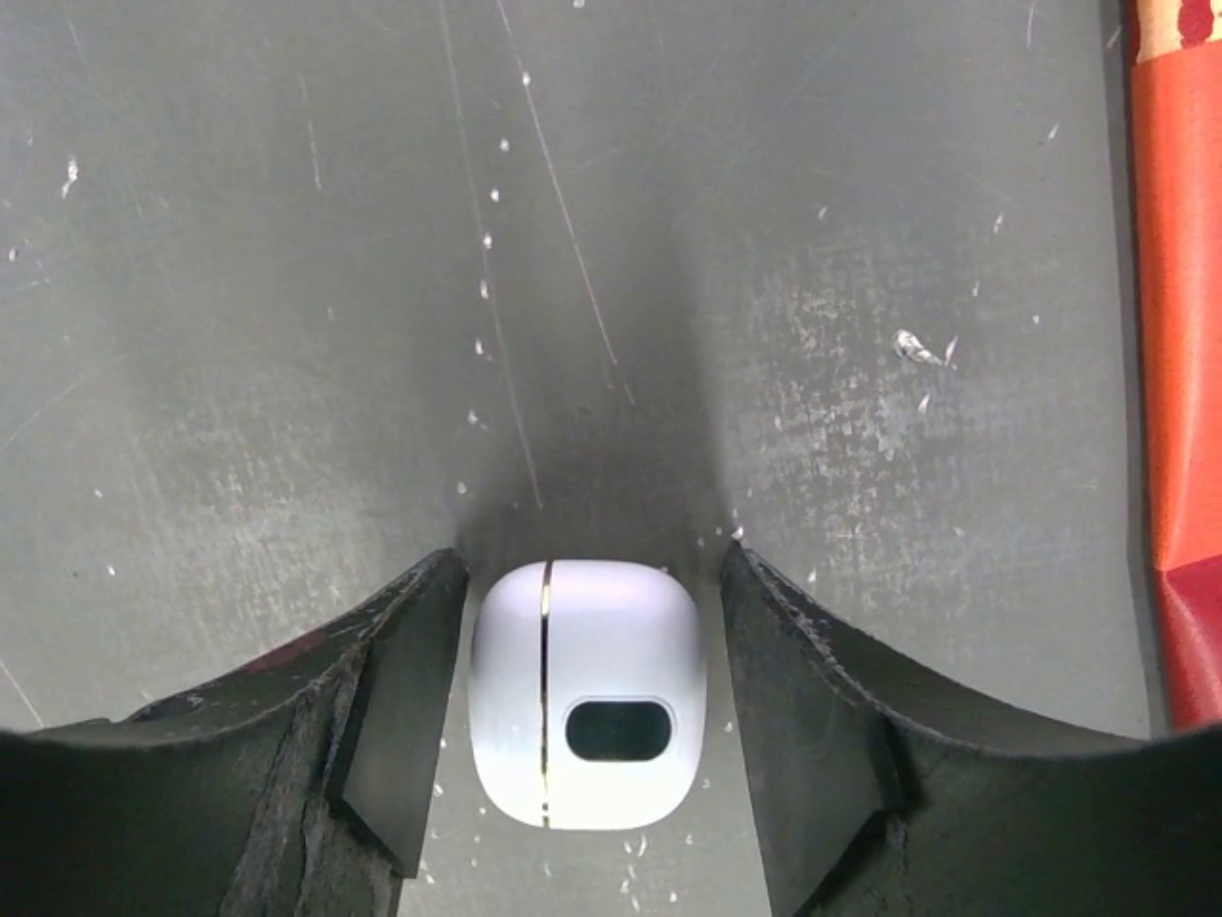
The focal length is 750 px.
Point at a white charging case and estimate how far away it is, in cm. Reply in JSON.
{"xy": [587, 688], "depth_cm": 13.3}
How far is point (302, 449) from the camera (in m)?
0.15
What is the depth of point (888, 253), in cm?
13.8
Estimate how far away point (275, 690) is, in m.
0.08
